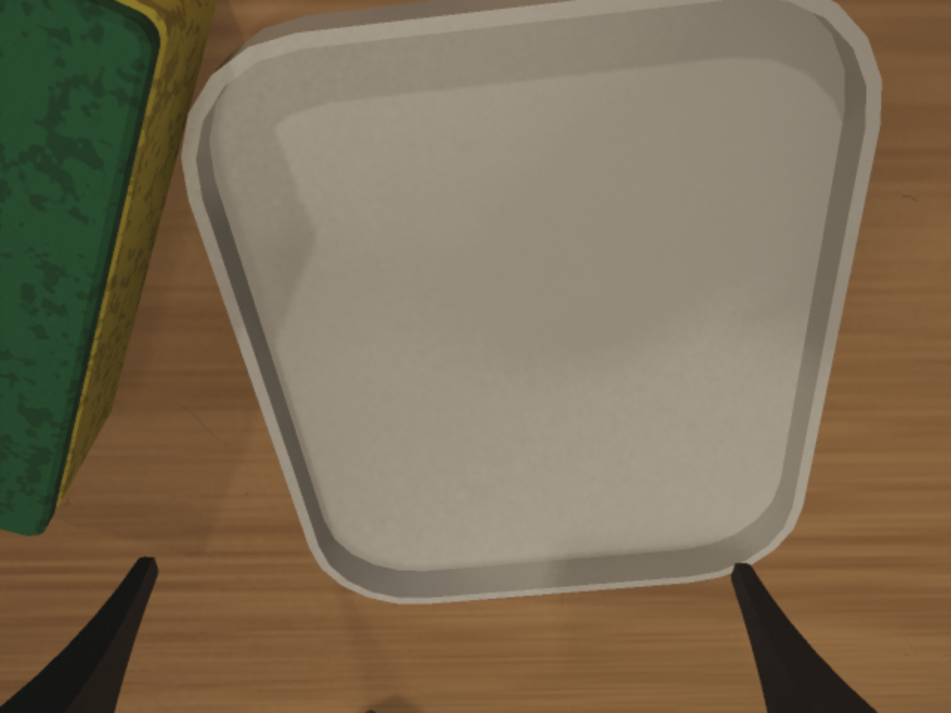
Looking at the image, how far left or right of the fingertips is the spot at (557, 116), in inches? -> right by 0.8 in
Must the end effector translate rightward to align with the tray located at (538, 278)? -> yes
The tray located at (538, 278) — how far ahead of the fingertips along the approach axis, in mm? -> 52 mm
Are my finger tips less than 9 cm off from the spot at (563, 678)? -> no
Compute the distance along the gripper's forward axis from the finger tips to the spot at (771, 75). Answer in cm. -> 5.2 cm
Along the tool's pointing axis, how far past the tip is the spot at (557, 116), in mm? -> 52 mm
